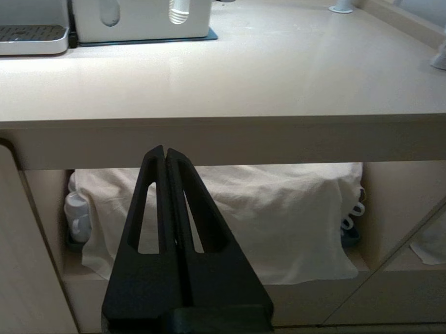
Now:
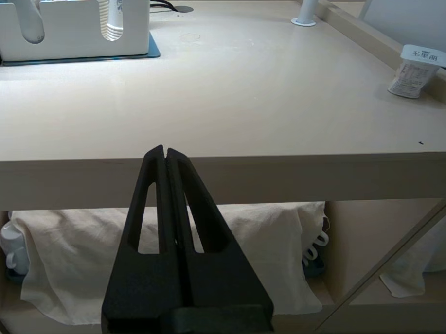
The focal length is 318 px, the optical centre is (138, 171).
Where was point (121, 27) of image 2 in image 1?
[187, 12]
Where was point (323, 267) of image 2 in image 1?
[358, 236]
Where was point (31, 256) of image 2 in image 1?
[93, 223]
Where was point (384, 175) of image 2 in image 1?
[432, 135]
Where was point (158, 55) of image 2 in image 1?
[215, 37]
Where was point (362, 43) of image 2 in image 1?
[400, 27]
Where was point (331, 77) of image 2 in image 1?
[376, 55]
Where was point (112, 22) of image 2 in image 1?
[177, 7]
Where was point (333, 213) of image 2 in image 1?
[369, 184]
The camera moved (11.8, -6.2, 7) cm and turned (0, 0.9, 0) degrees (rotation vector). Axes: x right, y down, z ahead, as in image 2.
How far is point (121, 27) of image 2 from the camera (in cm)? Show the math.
Same point in image 1: (187, 12)
Lens distortion: small
Corrected for the turn = (187, 12) rotated by (0, -0.9, 0) degrees = (182, 12)
Disparity in x = 182 − 121 = 61 px
Pixels from centre = 182 − 138 = 44 px
Depth = (focal length × move right − pixels from centre × move ahead) ÷ disparity = (318 × 11.8 − 44 × 7) ÷ 61 = (3752.4 − 308) ÷ 61 = 3444.4 ÷ 61 = 56.5 cm
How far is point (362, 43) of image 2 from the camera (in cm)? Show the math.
Same point in image 1: (400, 27)
Lens distortion: small
Corrected for the turn = (400, 27) rotated by (0, -0.9, 0) degrees = (392, 29)
Disparity in x = 392 − 362 = 30 px
Pixels from centre = 392 − 138 = 254 px
Depth = (focal length × move right − pixels from centre × move ahead) ÷ disparity = (318 × 11.8 − 254 × 7) ÷ 30 = (3752.4 − 1778) ÷ 30 = 1974.4 ÷ 30 = 65.8 cm
